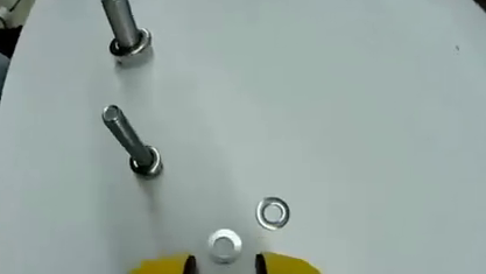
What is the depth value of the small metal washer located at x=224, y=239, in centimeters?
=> 13.5 cm
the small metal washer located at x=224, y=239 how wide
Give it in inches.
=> 0.8 in
